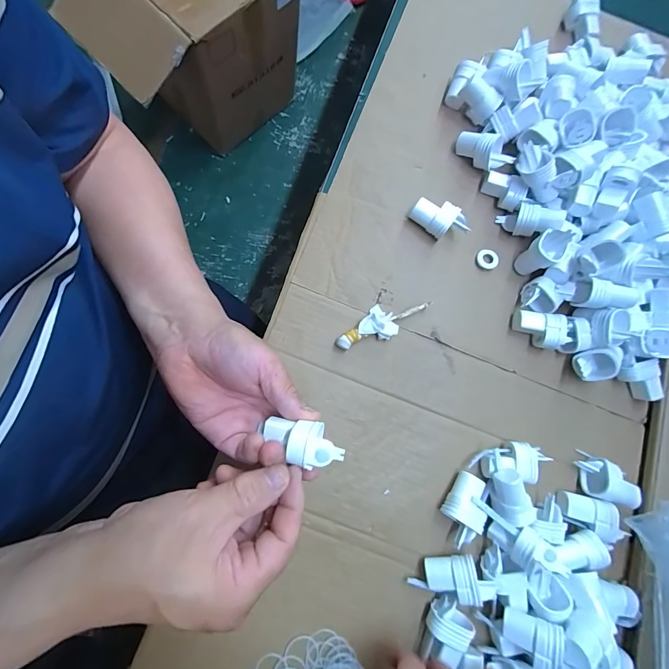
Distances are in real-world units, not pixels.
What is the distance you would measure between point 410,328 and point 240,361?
0.625 feet

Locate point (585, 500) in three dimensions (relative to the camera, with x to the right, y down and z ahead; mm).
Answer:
(240, 158, 365)

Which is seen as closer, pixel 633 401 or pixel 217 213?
pixel 633 401

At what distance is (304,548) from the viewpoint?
33.9cm

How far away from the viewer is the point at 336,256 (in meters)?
0.38

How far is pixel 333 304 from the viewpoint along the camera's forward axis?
0.37 m

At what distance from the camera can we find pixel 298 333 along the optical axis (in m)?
0.36

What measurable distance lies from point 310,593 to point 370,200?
1.302ft

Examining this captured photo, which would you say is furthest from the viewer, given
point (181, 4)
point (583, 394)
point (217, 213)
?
point (217, 213)

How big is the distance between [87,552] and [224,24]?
3.236 feet

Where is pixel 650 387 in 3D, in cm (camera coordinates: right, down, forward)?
(31.9, 5.2, 38.3)

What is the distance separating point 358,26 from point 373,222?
4.553ft

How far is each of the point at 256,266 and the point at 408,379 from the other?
2.754 ft

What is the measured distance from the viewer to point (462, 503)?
33.9 cm

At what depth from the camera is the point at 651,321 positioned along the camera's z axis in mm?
396

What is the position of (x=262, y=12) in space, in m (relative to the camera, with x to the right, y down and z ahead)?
(-0.181, -0.800, 0.836)

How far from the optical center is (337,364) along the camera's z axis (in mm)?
366

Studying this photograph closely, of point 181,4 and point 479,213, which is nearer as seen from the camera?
point 479,213

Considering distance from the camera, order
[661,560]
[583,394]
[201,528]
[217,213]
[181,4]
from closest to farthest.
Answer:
[201,528], [661,560], [583,394], [181,4], [217,213]

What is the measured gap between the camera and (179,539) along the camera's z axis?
7.78 inches

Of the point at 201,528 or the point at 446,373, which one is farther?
the point at 446,373

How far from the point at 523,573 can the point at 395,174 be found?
1.353 feet

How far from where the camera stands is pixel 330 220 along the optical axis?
385 mm
